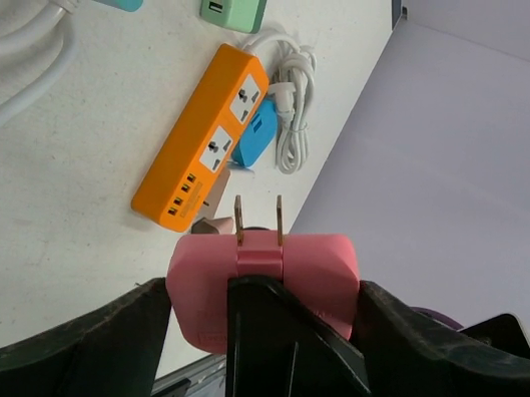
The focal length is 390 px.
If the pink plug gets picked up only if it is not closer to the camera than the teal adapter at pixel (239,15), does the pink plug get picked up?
no
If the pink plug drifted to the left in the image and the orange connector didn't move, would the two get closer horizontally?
yes
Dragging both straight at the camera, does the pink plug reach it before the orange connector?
yes
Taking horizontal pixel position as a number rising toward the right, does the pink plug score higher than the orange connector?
yes
